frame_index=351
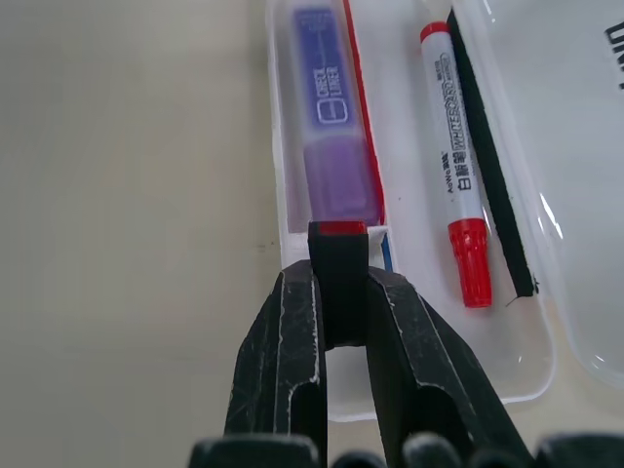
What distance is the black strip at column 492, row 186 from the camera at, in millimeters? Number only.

151

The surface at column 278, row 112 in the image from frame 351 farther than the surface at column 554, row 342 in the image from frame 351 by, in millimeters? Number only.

28

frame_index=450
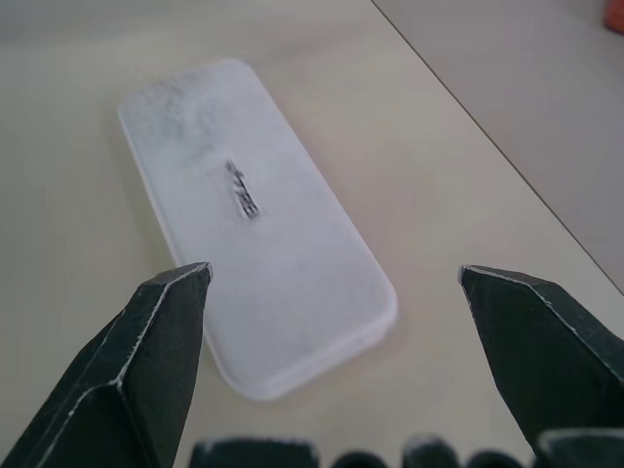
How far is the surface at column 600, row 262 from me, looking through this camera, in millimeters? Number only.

221

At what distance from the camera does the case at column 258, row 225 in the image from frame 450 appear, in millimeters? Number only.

215

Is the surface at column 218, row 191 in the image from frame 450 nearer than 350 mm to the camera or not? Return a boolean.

True

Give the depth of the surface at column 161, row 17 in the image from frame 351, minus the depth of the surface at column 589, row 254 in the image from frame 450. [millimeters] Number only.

-34

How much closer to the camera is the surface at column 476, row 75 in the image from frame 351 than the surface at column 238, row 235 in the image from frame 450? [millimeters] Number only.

48

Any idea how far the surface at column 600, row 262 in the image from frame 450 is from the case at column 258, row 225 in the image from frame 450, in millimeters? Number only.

198

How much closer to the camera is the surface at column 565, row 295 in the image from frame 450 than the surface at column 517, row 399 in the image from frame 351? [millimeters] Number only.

59

